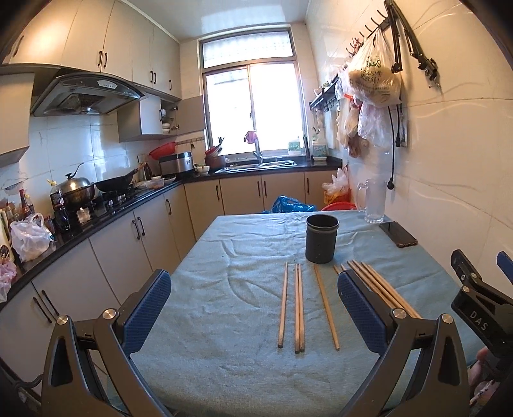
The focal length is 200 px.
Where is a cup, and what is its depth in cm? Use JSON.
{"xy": [321, 238], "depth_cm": 43.1}
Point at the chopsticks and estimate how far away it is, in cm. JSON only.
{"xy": [298, 308], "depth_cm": 32.7}
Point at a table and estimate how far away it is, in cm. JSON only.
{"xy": [205, 359], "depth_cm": 23.2}
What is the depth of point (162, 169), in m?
1.696
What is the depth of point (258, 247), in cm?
56.3
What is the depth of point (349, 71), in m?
0.579
